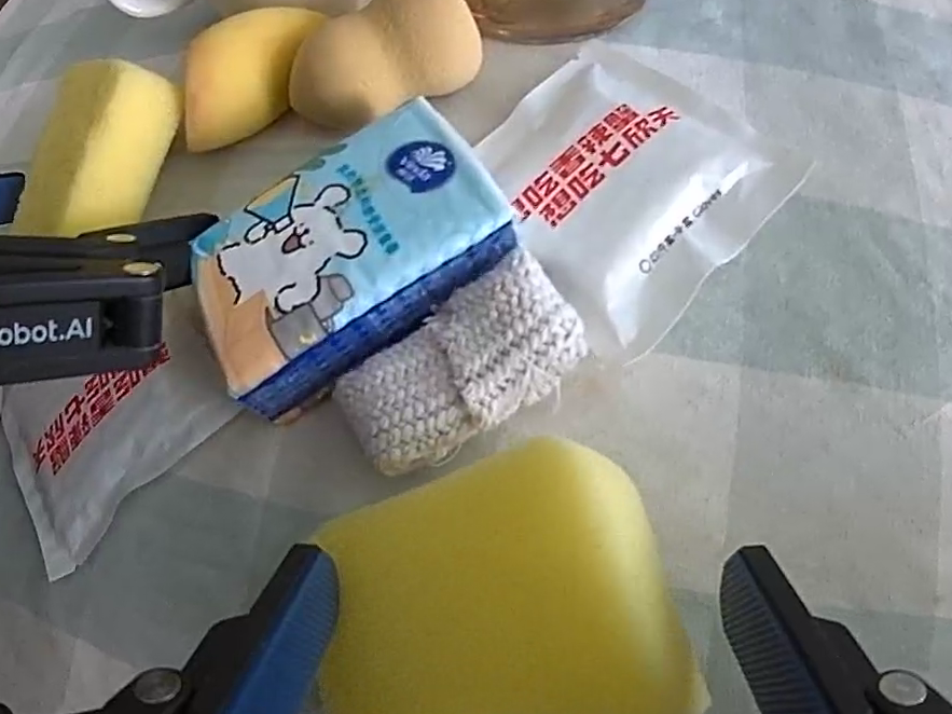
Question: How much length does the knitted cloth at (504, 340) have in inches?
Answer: About 2.1 inches, I think.

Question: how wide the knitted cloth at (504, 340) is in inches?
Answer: 1.0 inches wide.

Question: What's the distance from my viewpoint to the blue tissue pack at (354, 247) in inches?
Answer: The blue tissue pack at (354, 247) sits about 5.4 inches away.

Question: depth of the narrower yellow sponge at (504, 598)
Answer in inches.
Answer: I'd estimate 4.4 inches.

